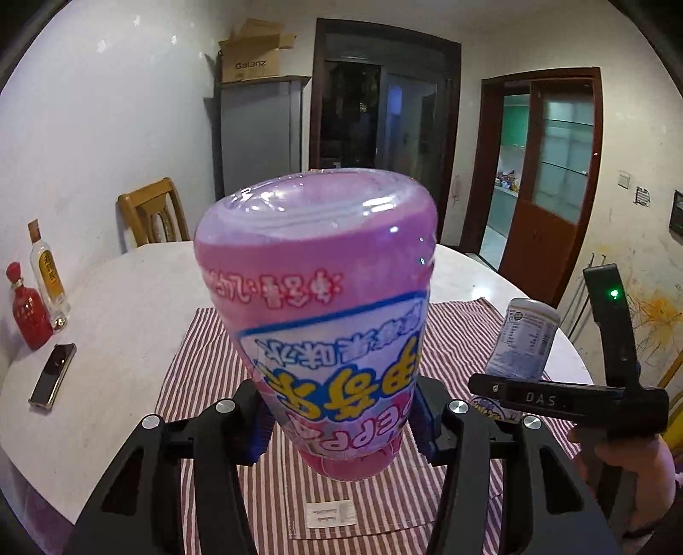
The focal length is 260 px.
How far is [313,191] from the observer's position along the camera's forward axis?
65mm

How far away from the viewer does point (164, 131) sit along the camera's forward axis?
904 millimetres

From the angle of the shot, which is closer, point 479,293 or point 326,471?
point 326,471

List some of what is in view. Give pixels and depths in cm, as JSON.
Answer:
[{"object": "desk", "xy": [120, 308], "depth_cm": 43.0}]

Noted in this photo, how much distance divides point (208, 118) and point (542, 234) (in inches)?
103.76

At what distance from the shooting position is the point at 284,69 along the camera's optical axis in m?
1.796

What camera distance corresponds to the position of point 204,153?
1434 millimetres

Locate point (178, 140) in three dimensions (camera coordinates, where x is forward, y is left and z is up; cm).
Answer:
(106.1, 88.2, 80.3)

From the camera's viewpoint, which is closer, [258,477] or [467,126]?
[258,477]

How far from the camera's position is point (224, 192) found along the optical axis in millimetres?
1875

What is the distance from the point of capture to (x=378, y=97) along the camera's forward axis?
213.8 cm

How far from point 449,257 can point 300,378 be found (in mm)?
773

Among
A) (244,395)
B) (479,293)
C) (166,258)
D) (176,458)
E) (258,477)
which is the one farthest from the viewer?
(166,258)

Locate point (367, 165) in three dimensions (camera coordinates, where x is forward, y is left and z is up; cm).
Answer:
(255.6, -28.7, 129.2)

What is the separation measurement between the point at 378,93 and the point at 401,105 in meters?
0.266

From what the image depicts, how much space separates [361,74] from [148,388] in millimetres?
2896

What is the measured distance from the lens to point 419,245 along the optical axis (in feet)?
0.176

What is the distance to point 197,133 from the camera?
1.278 metres
